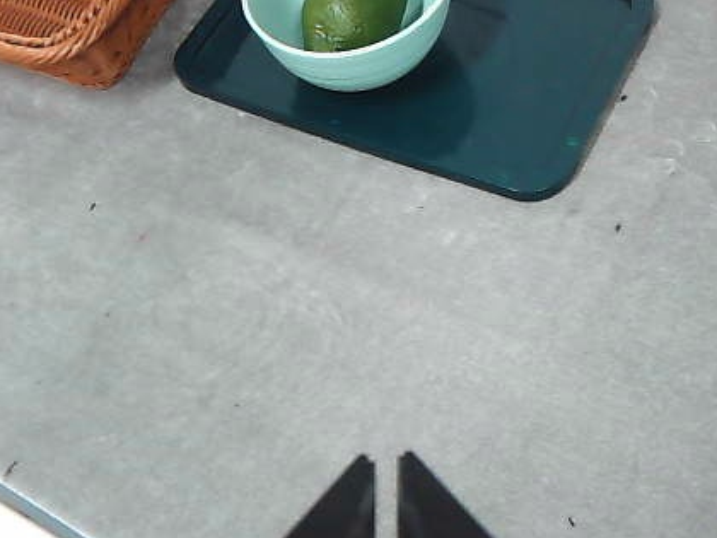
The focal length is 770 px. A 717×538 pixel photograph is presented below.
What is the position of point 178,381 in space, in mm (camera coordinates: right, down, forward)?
(-93, 58, 397)

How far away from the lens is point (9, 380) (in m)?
0.417

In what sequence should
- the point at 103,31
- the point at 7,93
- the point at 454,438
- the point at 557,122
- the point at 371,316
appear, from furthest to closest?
the point at 7,93 > the point at 103,31 > the point at 557,122 > the point at 371,316 > the point at 454,438

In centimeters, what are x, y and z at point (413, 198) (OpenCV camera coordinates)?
(3.1, -3.9, 42.8)

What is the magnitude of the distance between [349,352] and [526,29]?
9.03 inches

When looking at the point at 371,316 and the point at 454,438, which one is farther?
the point at 371,316

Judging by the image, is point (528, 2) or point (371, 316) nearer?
point (371, 316)

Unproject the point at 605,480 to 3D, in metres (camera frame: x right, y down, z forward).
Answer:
(0.109, 0.093, 0.334)

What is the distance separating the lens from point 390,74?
0.432 meters

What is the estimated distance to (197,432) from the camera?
1.252 feet

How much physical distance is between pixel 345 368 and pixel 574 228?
0.458 ft

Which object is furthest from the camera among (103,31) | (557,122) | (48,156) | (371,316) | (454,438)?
(48,156)

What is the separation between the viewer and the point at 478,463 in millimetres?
348

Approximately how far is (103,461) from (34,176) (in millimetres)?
199

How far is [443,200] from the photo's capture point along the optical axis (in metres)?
0.423

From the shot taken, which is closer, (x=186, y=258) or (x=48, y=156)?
(x=186, y=258)

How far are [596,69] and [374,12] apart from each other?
13.1 cm

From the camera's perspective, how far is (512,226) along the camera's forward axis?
1.335 feet

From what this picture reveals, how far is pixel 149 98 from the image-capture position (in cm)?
50.3

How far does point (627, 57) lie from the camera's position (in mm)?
440

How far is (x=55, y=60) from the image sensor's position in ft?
1.493

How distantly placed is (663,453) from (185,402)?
230 mm

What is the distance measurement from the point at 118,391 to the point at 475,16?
306mm
